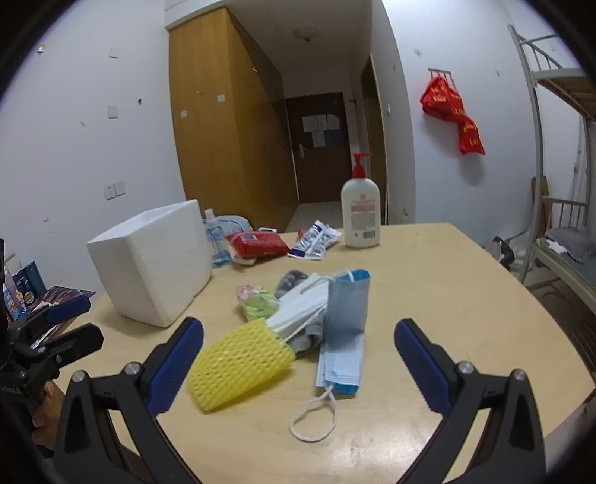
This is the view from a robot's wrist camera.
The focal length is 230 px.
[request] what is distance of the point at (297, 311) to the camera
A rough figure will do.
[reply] About 28 centimeters from the camera.
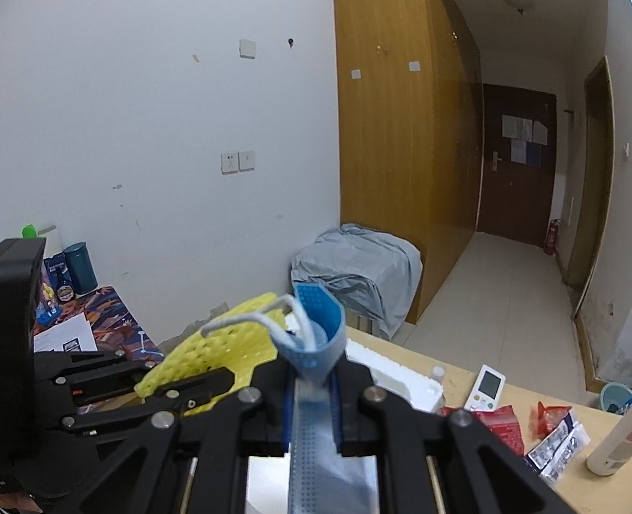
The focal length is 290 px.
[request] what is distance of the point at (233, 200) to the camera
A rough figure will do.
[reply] About 116 centimeters from the camera.
